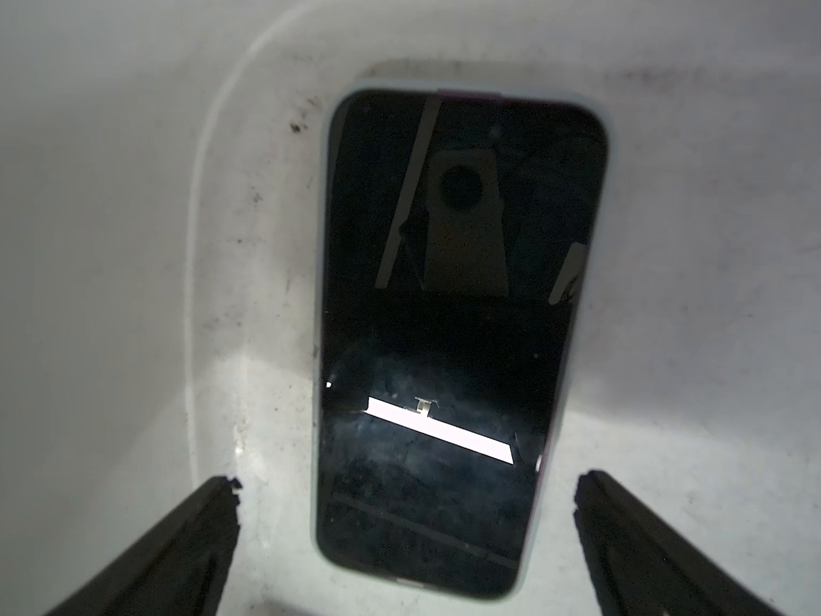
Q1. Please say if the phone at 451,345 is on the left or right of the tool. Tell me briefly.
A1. Right, as far as I can tell.

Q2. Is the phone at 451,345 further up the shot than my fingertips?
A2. Yes.

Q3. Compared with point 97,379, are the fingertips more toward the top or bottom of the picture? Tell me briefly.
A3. The fingertips are closer to the bottom edge than point 97,379.

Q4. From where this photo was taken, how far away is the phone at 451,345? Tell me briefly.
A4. The phone at 451,345 sits about 110 mm away.

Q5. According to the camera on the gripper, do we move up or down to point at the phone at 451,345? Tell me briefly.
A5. Move the hand up.

